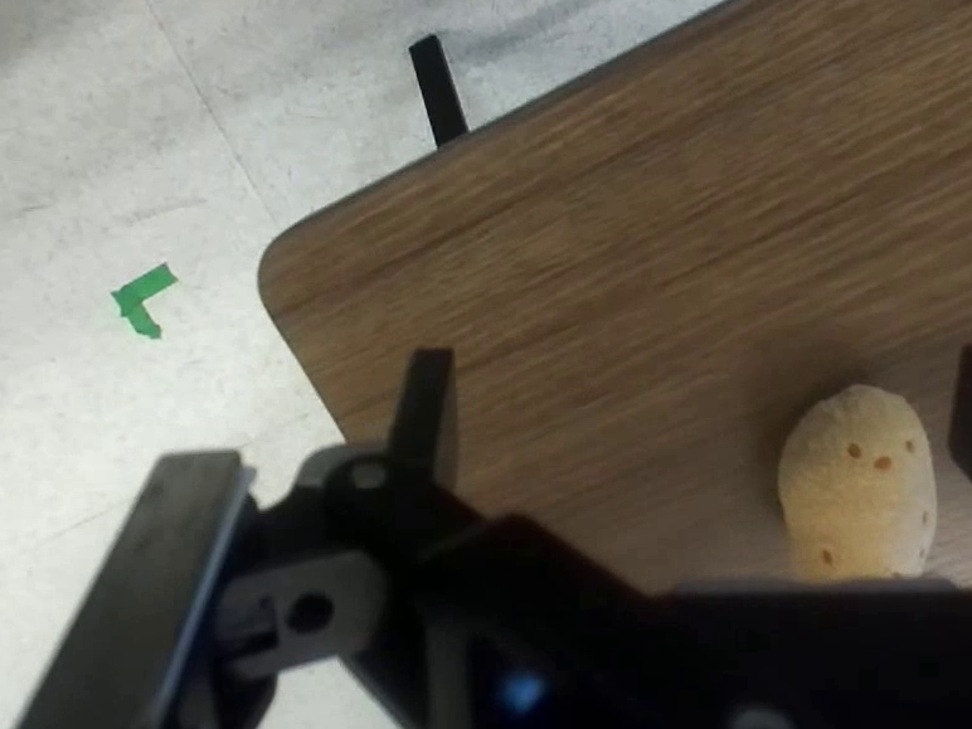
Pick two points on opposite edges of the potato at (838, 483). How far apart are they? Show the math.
Physical span ≈ 4.1 cm
Endpoints: (776, 488), (936, 476)
Span in the image = √((936 − 776)² + (488 − 476)²) = 160 px
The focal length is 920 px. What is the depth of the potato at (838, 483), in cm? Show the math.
Distance = focal length × physical span / span in the image = 920 × 4.1 / 160 = 23.6 cm
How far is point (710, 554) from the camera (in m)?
0.28
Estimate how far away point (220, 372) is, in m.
1.03
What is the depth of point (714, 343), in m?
0.26
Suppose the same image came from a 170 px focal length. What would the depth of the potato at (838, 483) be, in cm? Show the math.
Distance = focal length × physical span / span in the image = 170 × 4.1 / 160 = 4.4 cm
